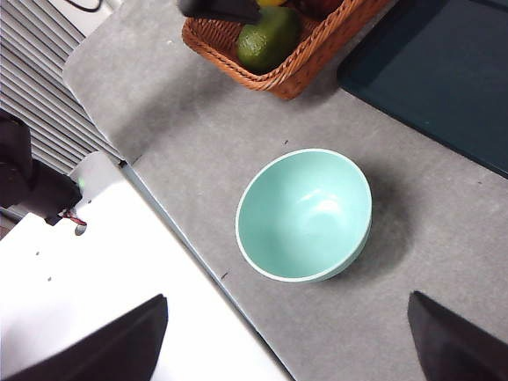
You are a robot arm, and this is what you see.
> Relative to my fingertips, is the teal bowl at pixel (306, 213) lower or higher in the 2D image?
higher
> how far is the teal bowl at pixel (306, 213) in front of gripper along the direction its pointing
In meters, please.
0.248 meters
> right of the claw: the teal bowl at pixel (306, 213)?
yes
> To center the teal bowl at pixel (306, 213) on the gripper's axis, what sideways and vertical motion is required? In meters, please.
right 0.017 meters / down 0.068 meters
